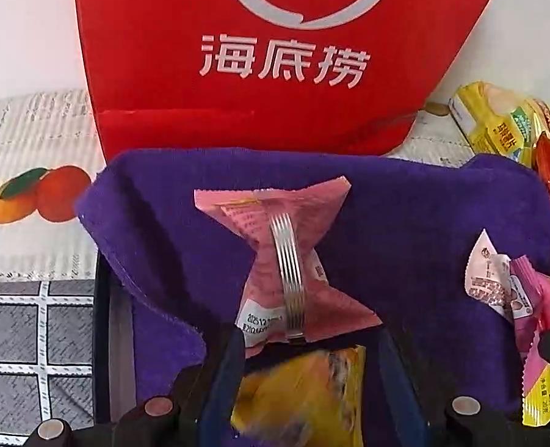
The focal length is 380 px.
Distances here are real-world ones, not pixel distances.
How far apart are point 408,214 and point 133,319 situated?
19.0 centimetres

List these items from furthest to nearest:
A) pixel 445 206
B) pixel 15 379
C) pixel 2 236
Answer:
pixel 445 206
pixel 2 236
pixel 15 379

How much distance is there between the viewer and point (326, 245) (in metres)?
0.232

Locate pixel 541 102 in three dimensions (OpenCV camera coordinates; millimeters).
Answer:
(298, -143, 333)

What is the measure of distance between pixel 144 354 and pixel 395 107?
0.215 meters

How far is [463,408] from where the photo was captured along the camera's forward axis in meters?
0.068

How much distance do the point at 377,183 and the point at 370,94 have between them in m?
0.059

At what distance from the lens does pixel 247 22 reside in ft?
0.566

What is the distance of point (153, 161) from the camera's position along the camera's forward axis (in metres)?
0.208

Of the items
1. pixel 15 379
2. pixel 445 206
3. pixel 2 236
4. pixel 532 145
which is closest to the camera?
pixel 15 379

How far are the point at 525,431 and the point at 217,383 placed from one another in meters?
0.075

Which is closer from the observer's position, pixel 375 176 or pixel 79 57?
pixel 375 176

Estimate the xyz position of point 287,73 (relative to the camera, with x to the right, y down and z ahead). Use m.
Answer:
(0.006, -0.086, 0.204)

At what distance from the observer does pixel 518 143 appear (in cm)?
29.0

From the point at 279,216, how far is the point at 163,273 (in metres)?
0.071

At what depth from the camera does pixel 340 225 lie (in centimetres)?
24.0

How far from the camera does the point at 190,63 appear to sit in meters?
0.190

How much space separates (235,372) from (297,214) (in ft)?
0.295

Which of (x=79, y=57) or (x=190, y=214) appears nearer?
(x=190, y=214)

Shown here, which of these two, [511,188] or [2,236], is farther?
[511,188]

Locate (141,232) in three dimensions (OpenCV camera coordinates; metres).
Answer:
(-0.071, 0.005, 0.191)

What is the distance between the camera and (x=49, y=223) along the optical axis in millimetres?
213

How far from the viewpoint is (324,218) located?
0.189 metres
